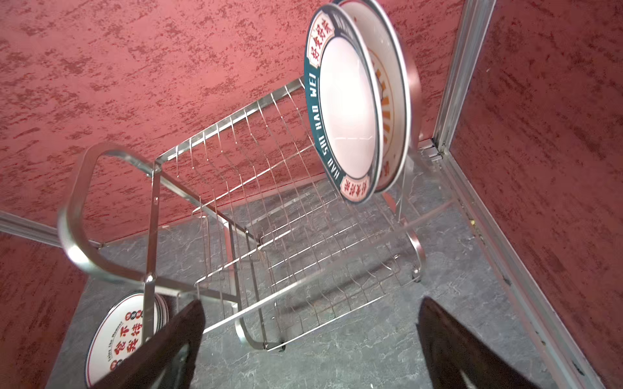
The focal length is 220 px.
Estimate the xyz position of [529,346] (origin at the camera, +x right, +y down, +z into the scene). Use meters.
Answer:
(0.360, 0.236, 0.353)

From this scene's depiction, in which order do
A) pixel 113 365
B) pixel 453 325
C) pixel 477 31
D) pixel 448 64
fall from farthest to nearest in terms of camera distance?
pixel 113 365
pixel 448 64
pixel 477 31
pixel 453 325

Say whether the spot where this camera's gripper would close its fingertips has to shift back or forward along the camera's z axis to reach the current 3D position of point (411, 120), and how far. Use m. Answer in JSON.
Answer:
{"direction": "forward", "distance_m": 0.075}

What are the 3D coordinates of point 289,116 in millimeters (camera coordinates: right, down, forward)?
(-39, -155, 486)

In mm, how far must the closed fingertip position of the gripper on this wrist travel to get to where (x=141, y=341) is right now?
205

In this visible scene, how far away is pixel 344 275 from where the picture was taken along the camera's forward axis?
1.610 ft

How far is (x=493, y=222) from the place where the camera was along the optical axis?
1.611 ft

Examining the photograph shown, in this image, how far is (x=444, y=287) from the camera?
0.43 m

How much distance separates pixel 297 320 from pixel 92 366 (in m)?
0.50

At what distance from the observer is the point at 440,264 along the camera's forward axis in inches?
17.53

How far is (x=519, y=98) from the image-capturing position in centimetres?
35.1

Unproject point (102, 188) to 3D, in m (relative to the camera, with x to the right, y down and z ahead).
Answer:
(-0.542, -0.006, 0.575)

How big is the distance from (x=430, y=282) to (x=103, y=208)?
2.887ft

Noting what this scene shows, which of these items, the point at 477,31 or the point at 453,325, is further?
the point at 477,31

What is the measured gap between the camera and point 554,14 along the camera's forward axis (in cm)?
26.9

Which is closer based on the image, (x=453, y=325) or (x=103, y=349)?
(x=453, y=325)

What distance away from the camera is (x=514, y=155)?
39.2cm

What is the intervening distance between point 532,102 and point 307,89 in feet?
1.12

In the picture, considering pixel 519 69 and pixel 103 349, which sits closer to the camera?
pixel 519 69

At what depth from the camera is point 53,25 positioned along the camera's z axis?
304mm

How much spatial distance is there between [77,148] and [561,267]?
37.03 inches

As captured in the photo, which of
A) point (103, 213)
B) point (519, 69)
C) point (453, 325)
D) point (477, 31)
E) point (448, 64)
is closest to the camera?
point (453, 325)

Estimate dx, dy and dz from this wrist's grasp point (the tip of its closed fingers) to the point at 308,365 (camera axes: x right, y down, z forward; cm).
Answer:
(0.1, 27.0, 33.4)

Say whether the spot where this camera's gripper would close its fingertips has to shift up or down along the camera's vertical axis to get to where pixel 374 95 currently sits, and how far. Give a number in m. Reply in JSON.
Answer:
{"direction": "up", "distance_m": 0.121}

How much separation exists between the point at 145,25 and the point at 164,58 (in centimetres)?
4.5

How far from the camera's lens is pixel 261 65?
39.1 centimetres

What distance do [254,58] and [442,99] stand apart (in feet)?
1.42
